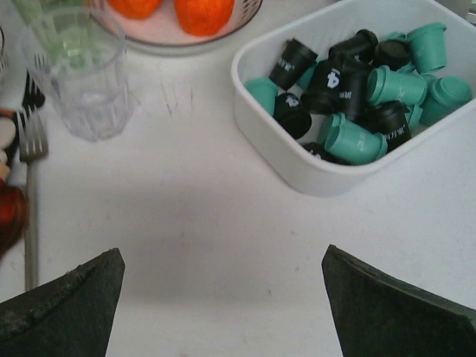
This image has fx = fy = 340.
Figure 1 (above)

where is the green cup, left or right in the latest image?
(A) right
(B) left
A

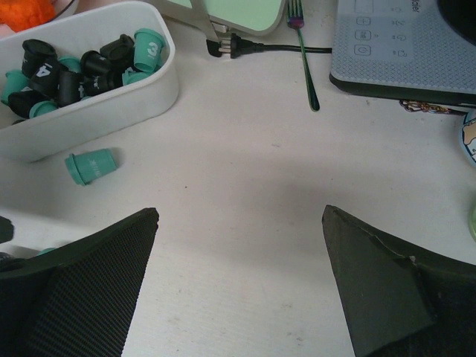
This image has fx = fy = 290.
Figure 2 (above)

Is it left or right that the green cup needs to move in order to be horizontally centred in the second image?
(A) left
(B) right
B

